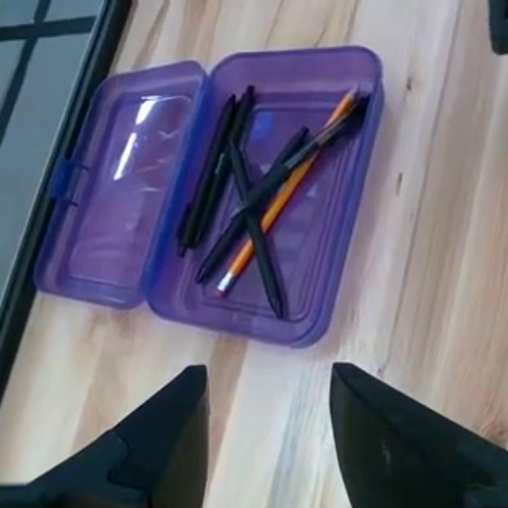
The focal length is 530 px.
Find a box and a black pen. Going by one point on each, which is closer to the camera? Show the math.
Box: pixel (109, 265), depth: about 45.6 cm
Black pen: pixel (263, 258), depth: about 38.4 cm
Comparison: 38.4 < 45.6
Closer: black pen
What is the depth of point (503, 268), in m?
0.321
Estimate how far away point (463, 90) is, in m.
0.361
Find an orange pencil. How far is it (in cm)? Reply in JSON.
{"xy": [346, 103], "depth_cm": 38.4}
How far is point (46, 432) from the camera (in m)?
0.446
